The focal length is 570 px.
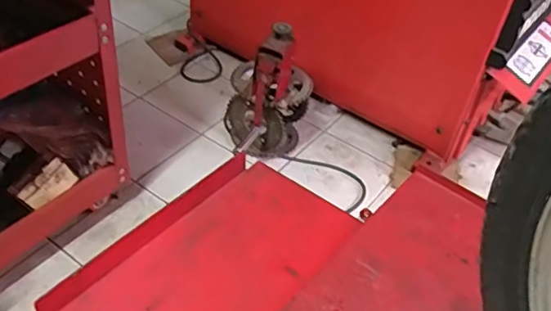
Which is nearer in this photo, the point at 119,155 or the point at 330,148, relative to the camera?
the point at 119,155

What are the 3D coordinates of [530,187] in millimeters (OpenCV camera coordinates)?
(202, 26, 451)

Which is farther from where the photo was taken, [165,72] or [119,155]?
[165,72]

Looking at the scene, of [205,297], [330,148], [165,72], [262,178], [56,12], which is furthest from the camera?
[165,72]

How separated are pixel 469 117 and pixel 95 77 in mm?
731

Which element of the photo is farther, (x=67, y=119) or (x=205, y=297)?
(x=67, y=119)

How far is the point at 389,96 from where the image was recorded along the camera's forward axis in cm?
129.6

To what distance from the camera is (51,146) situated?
3.216 feet

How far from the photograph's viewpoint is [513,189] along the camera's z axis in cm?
46.4

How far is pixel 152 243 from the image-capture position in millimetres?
634

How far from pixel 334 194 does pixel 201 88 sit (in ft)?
1.548

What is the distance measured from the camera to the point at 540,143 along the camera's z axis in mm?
439

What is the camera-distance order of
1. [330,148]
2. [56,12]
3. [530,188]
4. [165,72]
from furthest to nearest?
[165,72]
[330,148]
[56,12]
[530,188]

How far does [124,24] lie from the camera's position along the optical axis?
1.630 meters

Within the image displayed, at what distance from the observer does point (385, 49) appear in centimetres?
127.1

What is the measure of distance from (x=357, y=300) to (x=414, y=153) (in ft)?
2.336

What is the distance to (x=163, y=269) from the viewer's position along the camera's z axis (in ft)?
1.995

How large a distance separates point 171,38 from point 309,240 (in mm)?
1033

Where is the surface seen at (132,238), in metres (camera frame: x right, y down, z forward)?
(-0.157, 0.091, 0.625)

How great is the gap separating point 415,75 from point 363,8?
0.198 meters

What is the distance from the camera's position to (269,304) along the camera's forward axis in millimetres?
582

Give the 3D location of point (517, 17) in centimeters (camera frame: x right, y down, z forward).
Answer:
(41.7, -23.8, 98.3)

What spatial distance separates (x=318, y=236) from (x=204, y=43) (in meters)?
0.971
